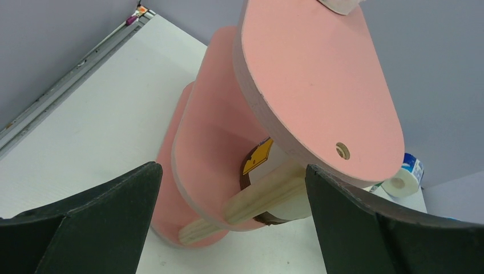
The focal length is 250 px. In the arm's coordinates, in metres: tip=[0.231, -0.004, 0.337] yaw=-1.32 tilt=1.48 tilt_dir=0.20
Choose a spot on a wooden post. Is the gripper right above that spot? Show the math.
Wooden post: pixel (268, 197)
Where the gripper would land: (136, 250)
Offset right in the picture ≈ 0.063 m
Offset up in the picture ≈ 0.011 m
Picture right, in the arm's axes = (cos(yaw), sin(yaw)) = (cos(-1.32), sin(-1.32)) = (0.248, -0.969)
Picture up, in the arm's axes = (-sin(yaw), cos(yaw)) = (0.969, 0.248)
Move = offset right * picture right + offset up * picture up = 0.063 * (0.248, -0.969) + 0.011 * (0.969, 0.248) = (0.026, -0.058) m
New position = tip + move = (0.231, -0.004) + (0.026, -0.058) = (0.257, -0.062) m
Distance to move = sqrt(0.026^2 + (-0.058)^2) = 0.064 m
Lined up (within 0.02 m)? 0.064 >= 0.02, so no
